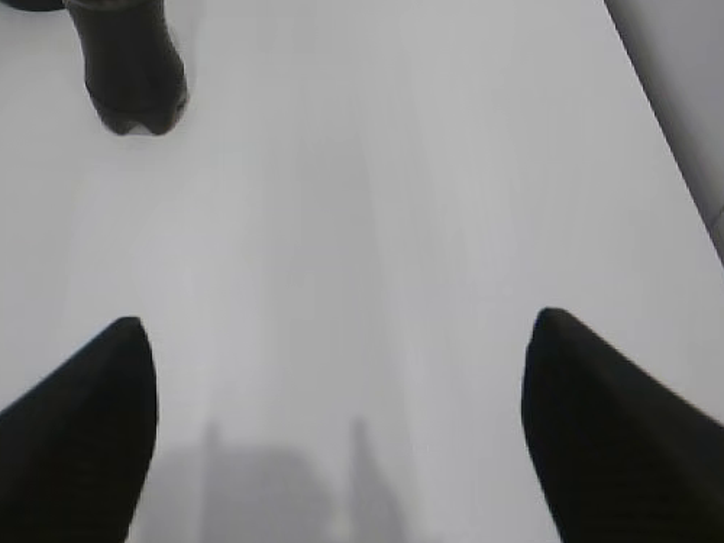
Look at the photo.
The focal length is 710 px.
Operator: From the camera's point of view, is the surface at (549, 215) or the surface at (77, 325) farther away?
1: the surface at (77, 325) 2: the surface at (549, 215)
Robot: 2: the surface at (549, 215)
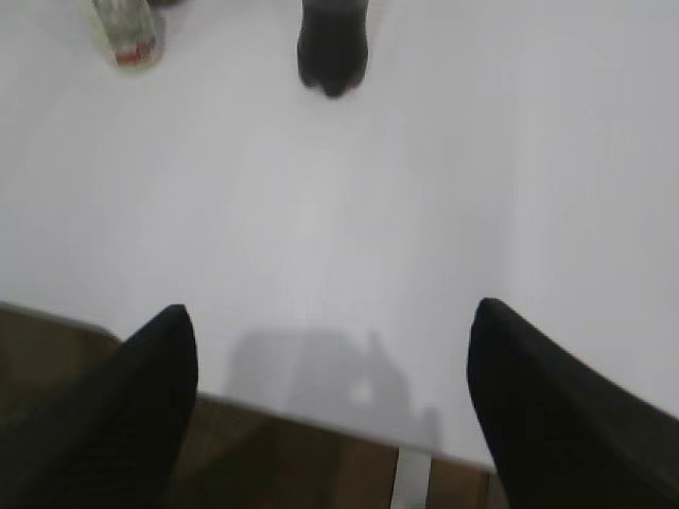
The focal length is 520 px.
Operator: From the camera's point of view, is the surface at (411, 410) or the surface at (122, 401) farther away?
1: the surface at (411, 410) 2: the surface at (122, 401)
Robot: 1: the surface at (411, 410)
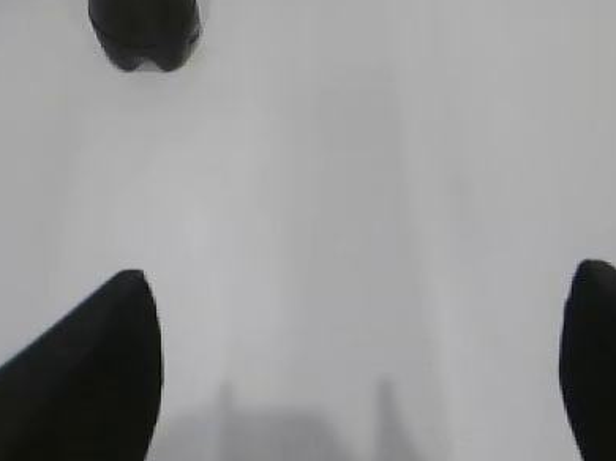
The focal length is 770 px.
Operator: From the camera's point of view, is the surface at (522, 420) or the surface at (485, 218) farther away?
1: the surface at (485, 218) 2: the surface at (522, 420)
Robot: 1: the surface at (485, 218)
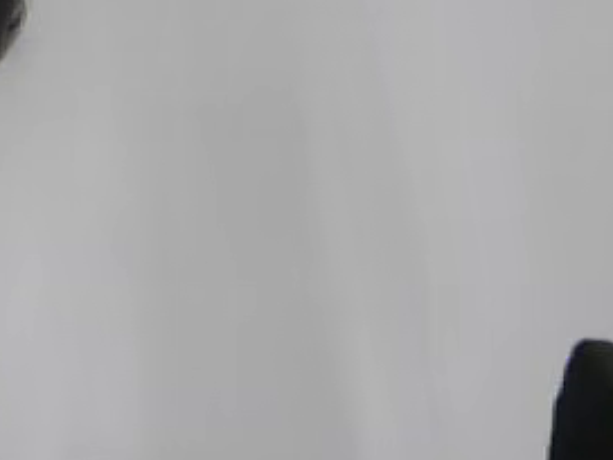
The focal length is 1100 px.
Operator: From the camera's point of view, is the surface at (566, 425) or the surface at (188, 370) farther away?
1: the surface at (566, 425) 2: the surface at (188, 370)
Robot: 2: the surface at (188, 370)
